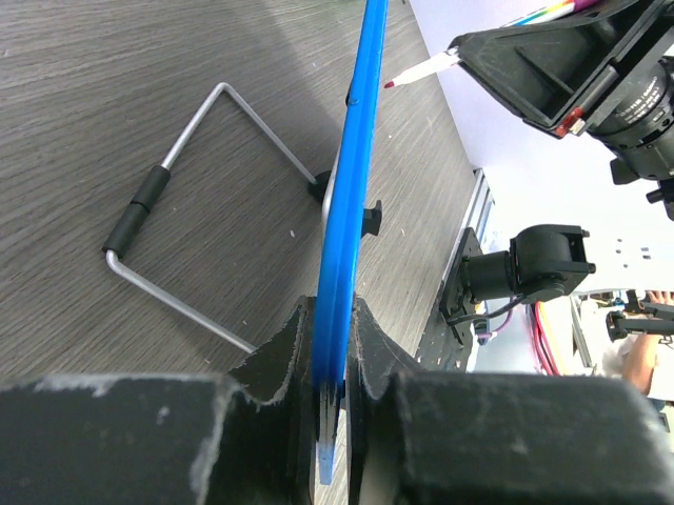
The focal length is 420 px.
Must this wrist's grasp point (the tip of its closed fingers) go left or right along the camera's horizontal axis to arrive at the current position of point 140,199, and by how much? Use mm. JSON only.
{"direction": "left", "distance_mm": 94}

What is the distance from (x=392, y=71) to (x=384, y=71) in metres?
0.025

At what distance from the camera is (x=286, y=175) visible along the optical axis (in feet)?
1.021

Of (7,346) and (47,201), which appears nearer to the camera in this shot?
(7,346)

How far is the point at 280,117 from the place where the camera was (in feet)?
1.044

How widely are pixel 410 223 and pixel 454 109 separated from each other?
0.349 m

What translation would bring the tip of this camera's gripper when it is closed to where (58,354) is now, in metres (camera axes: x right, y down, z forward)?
(-0.111, 0.022, 0.018)

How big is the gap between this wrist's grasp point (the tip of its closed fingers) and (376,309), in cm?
23.4

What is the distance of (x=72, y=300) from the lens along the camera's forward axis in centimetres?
17.5

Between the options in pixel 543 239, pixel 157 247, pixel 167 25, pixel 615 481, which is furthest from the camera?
pixel 543 239

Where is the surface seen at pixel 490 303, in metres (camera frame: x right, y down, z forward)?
(0.228, 0.073, 0.618)

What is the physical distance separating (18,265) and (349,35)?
1.312 feet

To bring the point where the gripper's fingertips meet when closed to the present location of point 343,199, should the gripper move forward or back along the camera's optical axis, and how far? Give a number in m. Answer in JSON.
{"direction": "back", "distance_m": 0.058}

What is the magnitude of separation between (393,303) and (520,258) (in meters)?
0.197

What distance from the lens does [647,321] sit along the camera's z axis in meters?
1.328

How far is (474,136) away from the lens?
74.5 centimetres

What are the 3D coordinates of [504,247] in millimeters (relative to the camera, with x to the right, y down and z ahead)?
(334, -14, 824)

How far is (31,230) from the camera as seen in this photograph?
6.60 inches

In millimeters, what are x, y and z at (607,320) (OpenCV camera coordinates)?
(939, 229, 1429)

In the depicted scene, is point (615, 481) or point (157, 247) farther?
point (157, 247)

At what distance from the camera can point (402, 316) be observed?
1.372 ft

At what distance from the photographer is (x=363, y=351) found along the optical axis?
0.301 feet

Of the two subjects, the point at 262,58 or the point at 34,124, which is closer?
the point at 34,124

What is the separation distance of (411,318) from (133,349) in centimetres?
29.5

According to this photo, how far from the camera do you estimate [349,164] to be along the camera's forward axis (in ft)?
0.297

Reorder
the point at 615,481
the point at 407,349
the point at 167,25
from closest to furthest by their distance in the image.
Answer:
1. the point at 615,481
2. the point at 167,25
3. the point at 407,349

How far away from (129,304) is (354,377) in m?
0.155
